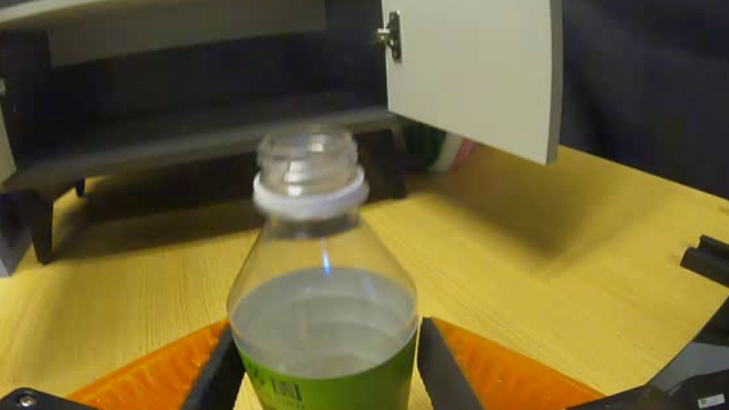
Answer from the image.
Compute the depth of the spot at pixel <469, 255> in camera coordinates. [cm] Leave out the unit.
40.5

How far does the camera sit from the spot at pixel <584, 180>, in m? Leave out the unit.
0.549

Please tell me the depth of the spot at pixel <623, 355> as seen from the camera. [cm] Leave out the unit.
25.5

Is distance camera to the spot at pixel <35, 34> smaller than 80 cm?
yep

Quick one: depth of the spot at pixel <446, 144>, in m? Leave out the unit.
0.556

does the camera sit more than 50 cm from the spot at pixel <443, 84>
nope

